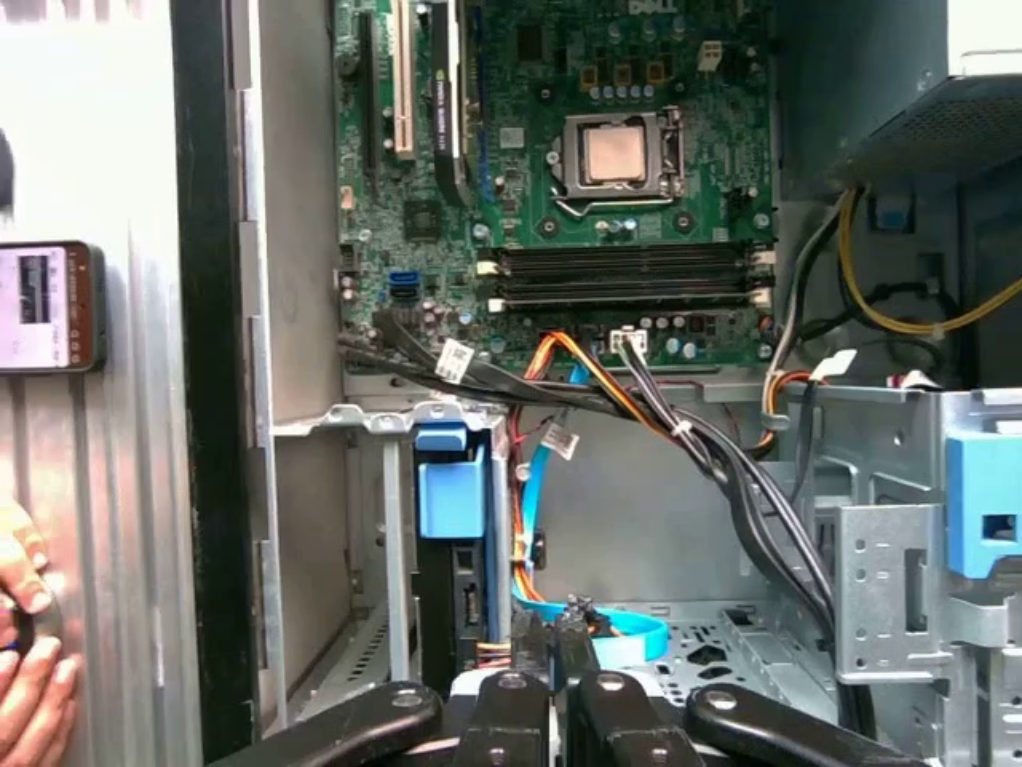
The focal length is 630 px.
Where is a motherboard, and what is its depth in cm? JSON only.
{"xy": [554, 163], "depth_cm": 35.2}
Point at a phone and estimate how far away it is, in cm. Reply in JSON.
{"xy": [51, 280], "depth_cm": 37.2}
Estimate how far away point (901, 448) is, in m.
0.232
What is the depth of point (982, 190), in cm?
33.5
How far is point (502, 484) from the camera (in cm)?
23.2
